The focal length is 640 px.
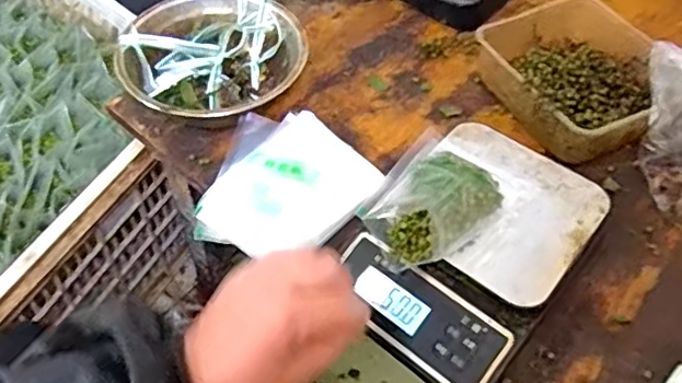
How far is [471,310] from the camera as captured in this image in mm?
501

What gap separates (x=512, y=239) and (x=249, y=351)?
9.68 inches

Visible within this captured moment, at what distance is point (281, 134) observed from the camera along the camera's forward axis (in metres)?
0.627

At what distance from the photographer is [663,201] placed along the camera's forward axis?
23.44 inches

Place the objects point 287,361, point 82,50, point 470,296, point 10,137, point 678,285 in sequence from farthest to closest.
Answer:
point 82,50, point 10,137, point 678,285, point 470,296, point 287,361

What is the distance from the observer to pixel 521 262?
50.6 cm

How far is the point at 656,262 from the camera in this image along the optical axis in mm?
564

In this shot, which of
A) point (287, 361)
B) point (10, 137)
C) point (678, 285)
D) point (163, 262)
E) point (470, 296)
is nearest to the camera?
point (287, 361)

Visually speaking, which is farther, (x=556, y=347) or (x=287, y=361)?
(x=556, y=347)

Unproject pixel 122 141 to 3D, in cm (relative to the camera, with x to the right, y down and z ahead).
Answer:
(-28.0, -6.4, 80.4)

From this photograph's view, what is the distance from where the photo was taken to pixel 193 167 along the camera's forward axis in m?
0.619

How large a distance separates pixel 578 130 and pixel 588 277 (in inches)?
5.18

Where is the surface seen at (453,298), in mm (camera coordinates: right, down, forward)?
(86, 82, 508)

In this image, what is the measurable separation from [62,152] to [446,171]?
0.519 meters

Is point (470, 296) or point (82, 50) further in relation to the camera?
point (82, 50)

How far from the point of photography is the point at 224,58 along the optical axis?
0.672 m

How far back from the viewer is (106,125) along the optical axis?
0.833m

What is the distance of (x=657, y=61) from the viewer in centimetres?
56.6

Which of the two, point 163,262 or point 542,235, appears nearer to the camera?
point 542,235

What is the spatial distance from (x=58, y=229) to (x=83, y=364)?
0.403 meters

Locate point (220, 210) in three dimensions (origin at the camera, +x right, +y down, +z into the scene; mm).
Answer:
(-108, 17, 574)

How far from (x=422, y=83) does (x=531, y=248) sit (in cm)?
25.4

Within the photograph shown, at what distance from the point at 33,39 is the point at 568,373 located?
0.778m
